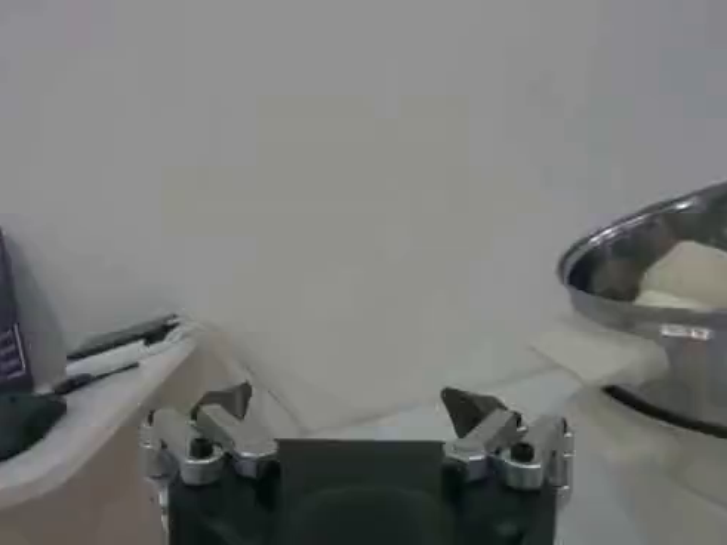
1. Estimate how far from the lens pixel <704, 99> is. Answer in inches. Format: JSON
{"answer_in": 23.5}
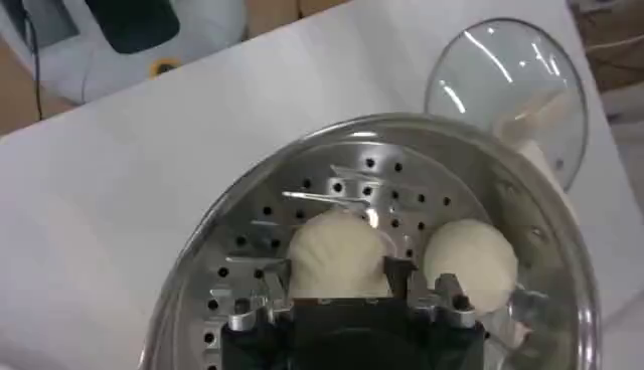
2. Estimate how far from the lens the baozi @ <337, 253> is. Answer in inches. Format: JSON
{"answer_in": 7.5}
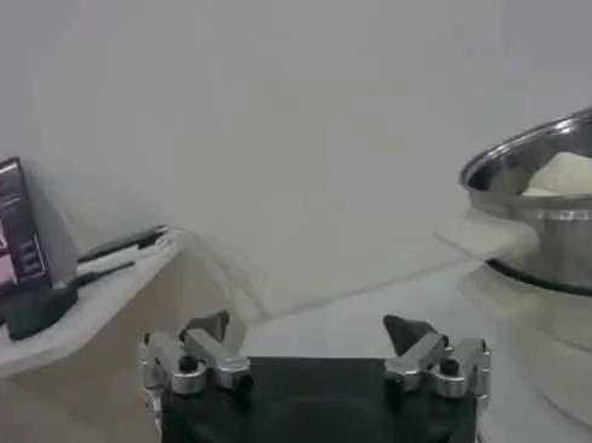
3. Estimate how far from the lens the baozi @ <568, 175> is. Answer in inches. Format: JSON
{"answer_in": 15.4}
